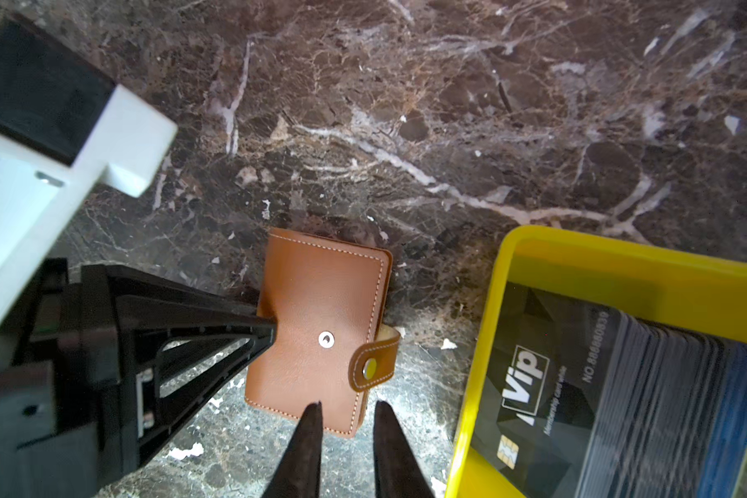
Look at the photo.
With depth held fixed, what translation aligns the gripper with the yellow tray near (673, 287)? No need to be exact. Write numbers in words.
Right by sixteen centimetres, up by two centimetres.
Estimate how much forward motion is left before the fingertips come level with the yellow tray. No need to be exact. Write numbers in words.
Five centimetres.
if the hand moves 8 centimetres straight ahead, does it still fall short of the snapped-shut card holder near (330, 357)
No.
